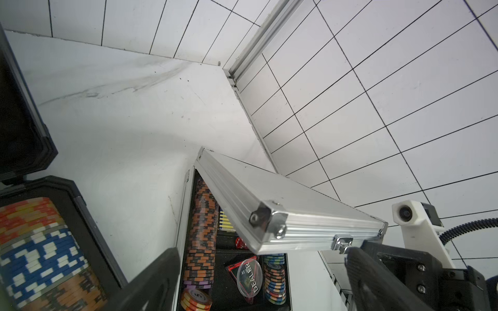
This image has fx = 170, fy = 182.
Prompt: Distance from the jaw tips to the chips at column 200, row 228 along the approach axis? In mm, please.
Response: 103 mm

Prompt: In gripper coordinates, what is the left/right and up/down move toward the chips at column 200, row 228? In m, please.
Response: 0.073 m left, then 0.097 m down

